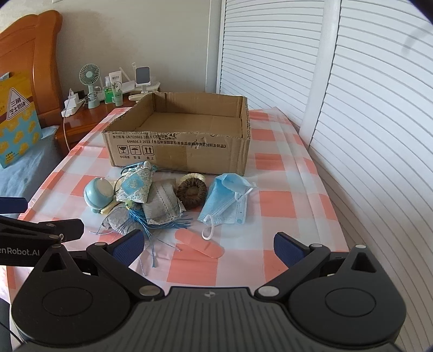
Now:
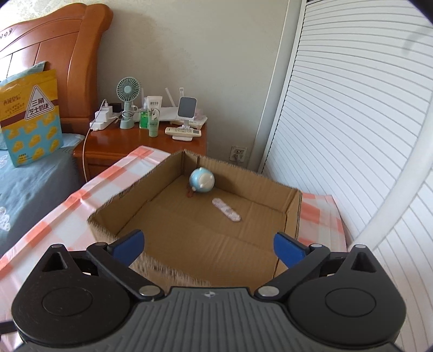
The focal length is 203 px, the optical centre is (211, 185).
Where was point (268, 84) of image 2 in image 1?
[206, 44]
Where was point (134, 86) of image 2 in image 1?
[94, 70]
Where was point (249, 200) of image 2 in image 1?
[210, 115]
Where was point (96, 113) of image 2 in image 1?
[65, 102]
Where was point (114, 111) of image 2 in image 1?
[79, 98]
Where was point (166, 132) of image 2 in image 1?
[130, 99]
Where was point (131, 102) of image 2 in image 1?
[93, 84]
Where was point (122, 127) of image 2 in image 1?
[90, 107]
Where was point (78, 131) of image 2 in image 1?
[52, 123]
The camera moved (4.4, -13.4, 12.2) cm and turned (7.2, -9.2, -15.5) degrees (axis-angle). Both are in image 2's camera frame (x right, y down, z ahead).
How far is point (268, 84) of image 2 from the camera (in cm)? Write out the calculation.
In image 1: (206, 44)
Lens distortion: too large to triangulate
Depth ≈ 84.6 cm
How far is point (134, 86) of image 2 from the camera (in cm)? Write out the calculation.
In image 1: (94, 70)
Lens distortion: too large to triangulate
Depth ≈ 67.3 cm
